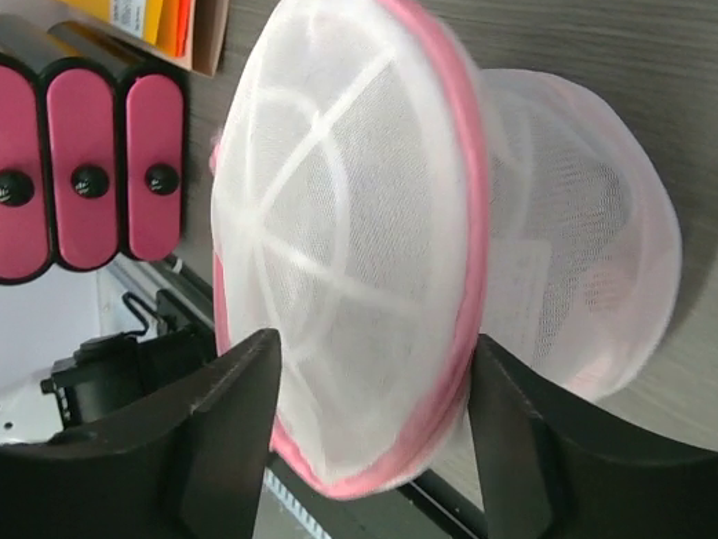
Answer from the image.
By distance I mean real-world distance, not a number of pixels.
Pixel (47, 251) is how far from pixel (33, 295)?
33.4 centimeters

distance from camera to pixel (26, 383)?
46.0 centimeters

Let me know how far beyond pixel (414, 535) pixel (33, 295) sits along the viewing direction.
36.6 centimeters

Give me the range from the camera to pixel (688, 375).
23.3 centimeters

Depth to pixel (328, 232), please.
15.3 centimeters

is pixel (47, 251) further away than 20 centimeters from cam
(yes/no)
yes

